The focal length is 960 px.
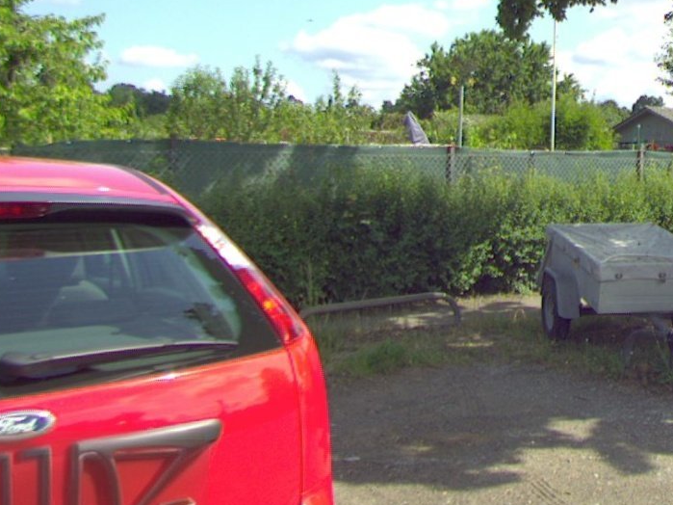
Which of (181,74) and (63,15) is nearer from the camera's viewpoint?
(63,15)

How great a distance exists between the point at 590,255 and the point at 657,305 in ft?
2.02

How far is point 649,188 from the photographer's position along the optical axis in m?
11.7

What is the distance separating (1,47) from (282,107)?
39.4ft

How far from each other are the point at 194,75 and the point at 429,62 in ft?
125

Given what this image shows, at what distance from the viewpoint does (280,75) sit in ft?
74.0

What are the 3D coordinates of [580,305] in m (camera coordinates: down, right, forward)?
(0.41, 1.90, 7.32)

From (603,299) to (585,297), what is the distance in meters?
0.50

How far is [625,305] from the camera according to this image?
6.82 meters

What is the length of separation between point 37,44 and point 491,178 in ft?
20.1

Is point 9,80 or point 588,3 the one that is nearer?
point 588,3

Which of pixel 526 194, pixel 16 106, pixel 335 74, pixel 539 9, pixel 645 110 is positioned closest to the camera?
pixel 539 9

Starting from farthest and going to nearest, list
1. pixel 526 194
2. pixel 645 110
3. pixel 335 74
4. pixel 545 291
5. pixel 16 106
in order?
1. pixel 645 110
2. pixel 335 74
3. pixel 16 106
4. pixel 526 194
5. pixel 545 291

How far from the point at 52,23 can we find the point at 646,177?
8518 millimetres

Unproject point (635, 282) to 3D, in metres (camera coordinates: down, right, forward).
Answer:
(0.24, 2.20, 6.81)

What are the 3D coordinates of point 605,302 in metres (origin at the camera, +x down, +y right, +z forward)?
(0.36, 1.95, 6.80)

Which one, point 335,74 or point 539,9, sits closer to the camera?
point 539,9

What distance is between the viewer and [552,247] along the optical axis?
8142mm

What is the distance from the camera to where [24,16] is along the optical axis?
13.8 m

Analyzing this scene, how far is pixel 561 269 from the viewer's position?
748 cm

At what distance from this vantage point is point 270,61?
21884mm

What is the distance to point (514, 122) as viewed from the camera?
2076 cm

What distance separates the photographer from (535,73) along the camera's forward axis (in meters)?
58.5
